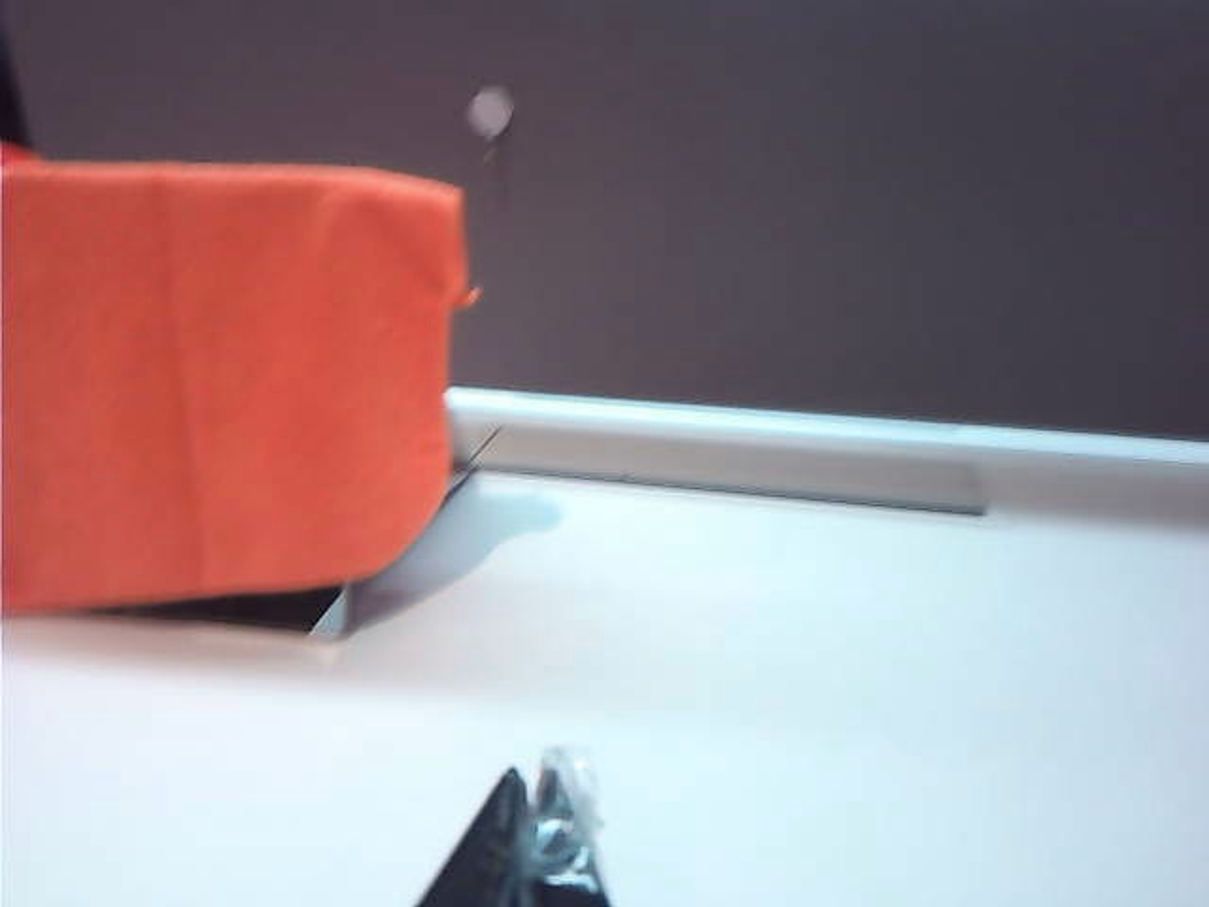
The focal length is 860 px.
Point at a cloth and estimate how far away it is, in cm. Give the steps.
Pixel: (218, 378)
Edges: (236, 165), (236, 594)
Span in the image = 594 − 165 = 429 px
Real span ≈ 21.3 cm
Depth = focal length × real span / span in the image = 860 × 21.3 / 429 = 42.7 cm
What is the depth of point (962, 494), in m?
0.617
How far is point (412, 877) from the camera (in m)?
0.303
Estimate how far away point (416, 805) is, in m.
0.335
